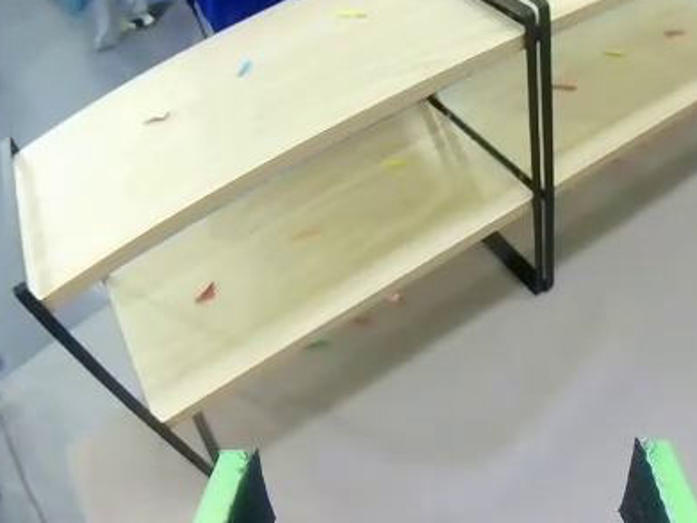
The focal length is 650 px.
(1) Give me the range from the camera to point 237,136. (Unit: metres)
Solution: Around 0.445 m.
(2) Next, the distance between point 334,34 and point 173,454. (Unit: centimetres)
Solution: Around 47.6 cm.
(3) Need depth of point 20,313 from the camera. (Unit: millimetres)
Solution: Around 2210 mm.
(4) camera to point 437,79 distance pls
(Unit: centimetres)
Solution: Around 44.1 cm.
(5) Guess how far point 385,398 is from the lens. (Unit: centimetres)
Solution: Around 67.3 cm.
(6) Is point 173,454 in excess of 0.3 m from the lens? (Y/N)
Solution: Y.
